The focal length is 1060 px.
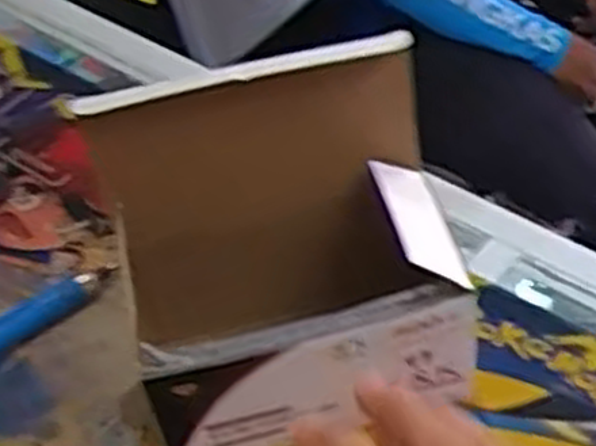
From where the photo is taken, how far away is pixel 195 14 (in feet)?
4.271

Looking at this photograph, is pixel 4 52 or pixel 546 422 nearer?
pixel 546 422

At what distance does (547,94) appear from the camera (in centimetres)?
156.0

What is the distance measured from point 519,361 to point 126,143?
26.0cm

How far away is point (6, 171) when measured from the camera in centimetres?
81.8

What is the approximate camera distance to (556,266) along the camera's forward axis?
67.0 cm

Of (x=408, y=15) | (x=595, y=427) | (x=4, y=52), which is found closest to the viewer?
(x=595, y=427)

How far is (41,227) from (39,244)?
0.54 inches

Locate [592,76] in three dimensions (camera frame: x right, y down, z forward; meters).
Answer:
(0.448, -0.223, 1.591)

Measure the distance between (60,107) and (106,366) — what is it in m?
0.252

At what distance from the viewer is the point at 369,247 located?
2.010 ft

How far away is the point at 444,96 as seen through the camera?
1560mm

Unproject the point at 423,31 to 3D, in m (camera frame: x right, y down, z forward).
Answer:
(0.179, -0.273, 1.513)

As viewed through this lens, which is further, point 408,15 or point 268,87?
point 408,15

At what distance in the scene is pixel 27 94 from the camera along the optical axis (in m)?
0.864

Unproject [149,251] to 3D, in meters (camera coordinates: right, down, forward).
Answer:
(-0.082, 0.016, 0.597)

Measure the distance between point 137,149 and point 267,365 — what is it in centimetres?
12.8

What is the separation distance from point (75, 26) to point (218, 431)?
1.477 ft

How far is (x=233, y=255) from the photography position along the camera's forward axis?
0.605m

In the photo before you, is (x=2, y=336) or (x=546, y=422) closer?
(x=546, y=422)

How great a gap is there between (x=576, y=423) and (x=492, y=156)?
3.502 feet

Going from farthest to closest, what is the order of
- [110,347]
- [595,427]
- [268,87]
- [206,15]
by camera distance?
1. [206,15]
2. [110,347]
3. [595,427]
4. [268,87]

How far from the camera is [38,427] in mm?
643
